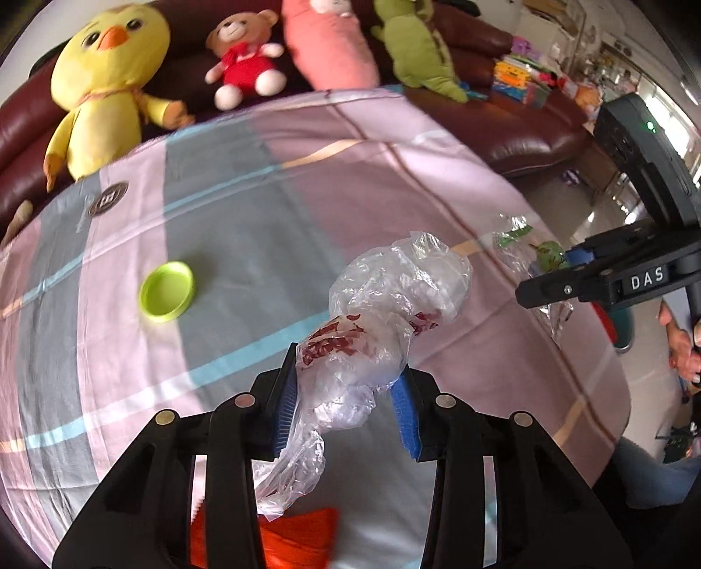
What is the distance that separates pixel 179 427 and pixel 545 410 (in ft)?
0.856

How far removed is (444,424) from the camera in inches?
2.52

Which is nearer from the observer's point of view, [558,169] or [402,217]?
[402,217]

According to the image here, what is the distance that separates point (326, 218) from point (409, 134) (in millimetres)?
223

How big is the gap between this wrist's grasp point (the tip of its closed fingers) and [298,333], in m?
0.076

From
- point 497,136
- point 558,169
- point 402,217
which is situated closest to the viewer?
point 402,217

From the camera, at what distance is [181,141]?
35.0 centimetres

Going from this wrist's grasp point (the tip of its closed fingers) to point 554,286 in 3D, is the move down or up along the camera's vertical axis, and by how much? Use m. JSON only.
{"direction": "up", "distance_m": 0.034}

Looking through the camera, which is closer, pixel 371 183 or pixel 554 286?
pixel 554 286

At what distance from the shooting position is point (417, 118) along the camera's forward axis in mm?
366

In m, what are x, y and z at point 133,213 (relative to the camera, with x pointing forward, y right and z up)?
(0.261, -0.268, 0.092)

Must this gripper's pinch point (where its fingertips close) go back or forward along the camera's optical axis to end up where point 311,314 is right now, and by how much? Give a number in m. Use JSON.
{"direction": "forward", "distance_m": 0.078}

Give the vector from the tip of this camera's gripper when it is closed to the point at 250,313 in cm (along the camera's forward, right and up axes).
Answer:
(7.5, -7.3, 1.2)

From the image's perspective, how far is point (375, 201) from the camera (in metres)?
0.282

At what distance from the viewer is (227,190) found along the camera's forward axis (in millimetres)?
282

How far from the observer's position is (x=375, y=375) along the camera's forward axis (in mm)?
84

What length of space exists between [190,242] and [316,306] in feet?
0.482

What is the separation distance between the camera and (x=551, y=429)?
159 millimetres

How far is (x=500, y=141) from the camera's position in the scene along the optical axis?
1.994ft

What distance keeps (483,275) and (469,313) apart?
48 mm

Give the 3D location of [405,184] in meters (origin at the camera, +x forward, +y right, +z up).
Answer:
(0.304, 0.076, 0.122)

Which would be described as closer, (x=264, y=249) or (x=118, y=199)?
(x=264, y=249)

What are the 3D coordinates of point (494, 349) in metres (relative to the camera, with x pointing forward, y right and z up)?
(0.199, 0.130, -0.055)

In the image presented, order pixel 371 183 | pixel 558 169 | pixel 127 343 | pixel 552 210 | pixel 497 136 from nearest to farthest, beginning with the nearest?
pixel 127 343 → pixel 371 183 → pixel 497 136 → pixel 558 169 → pixel 552 210

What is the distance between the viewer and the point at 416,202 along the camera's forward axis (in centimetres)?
28.7

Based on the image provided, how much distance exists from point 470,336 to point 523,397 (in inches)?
2.98

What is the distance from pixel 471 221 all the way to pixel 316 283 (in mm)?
191
